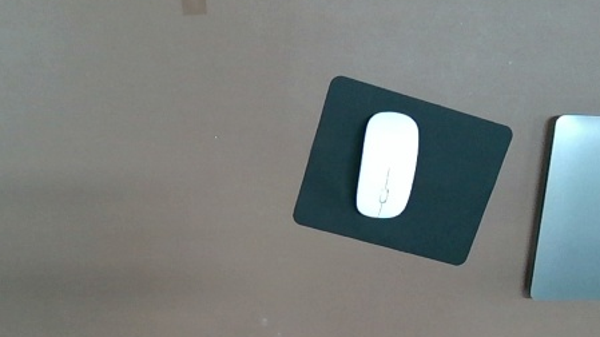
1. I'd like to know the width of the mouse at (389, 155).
5.8 cm.
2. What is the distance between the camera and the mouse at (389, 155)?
53.8 cm.
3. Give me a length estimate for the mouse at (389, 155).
11.2 cm.
